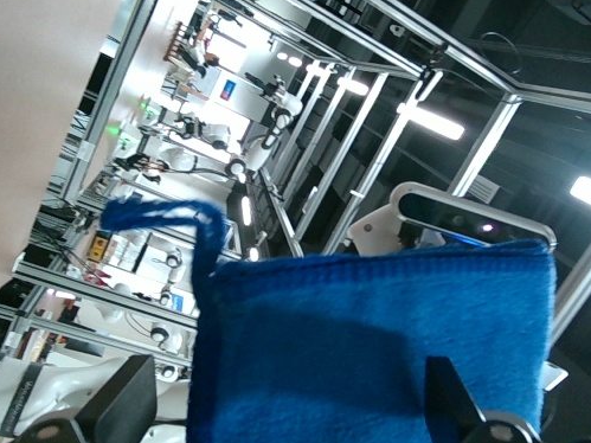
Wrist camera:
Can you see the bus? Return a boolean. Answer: false
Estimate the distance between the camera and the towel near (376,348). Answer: 15.1 centimeters
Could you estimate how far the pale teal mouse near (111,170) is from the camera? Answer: I'd need a view that shows the pale teal mouse, and this one doesn't.
